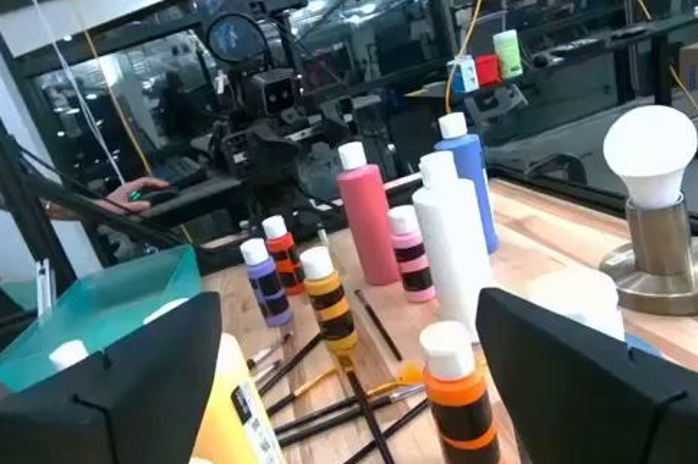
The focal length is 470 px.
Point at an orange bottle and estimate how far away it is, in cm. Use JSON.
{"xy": [453, 372], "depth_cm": 24.8}
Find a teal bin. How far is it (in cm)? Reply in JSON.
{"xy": [104, 307], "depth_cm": 73.0}
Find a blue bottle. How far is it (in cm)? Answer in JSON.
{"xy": [472, 149], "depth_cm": 50.8}
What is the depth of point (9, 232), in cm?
316.2
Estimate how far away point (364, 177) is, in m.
0.513
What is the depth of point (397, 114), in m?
3.432
